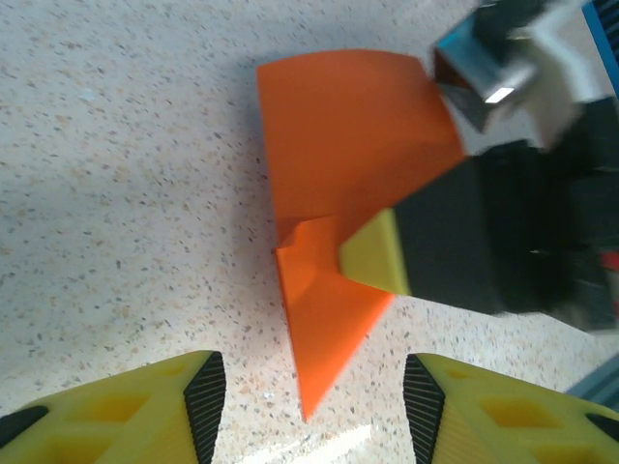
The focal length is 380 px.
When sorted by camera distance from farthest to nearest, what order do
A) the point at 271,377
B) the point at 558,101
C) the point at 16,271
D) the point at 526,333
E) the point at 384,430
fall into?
the point at 526,333 → the point at 384,430 → the point at 271,377 → the point at 16,271 → the point at 558,101

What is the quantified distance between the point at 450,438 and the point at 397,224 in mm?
92

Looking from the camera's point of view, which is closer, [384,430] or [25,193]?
[25,193]

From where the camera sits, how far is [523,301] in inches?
5.23

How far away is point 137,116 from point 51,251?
88 millimetres

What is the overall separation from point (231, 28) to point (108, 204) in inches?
5.93

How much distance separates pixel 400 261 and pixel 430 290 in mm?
15

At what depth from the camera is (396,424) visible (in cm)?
24.3

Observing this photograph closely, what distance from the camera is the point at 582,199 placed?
106 millimetres

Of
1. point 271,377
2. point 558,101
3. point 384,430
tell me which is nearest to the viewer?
point 558,101

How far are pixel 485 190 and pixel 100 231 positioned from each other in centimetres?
18.2

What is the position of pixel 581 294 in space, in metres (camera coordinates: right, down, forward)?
(0.078, 0.018, 0.107)

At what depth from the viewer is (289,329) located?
0.17 meters

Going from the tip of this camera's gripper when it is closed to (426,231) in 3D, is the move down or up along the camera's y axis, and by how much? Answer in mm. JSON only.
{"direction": "up", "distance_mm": 34}

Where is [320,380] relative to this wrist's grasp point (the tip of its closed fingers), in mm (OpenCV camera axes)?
(4, 36, 85)

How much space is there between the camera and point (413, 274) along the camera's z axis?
144mm

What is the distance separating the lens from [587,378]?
13.53 inches

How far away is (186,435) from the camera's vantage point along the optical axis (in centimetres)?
6.9

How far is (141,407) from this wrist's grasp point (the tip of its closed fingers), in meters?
0.04

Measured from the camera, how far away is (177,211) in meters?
0.21

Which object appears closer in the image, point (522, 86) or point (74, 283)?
point (522, 86)

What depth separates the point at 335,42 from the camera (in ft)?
0.99

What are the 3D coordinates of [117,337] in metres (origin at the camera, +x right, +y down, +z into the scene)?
(-0.095, 0.053, 0.186)

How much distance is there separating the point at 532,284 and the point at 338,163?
0.11m

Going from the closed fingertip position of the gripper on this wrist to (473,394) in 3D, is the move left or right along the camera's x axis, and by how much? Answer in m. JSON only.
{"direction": "right", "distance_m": 0.029}

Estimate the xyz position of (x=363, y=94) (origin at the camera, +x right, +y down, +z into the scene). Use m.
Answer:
(0.031, -0.079, 0.217)

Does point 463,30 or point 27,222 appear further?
point 27,222
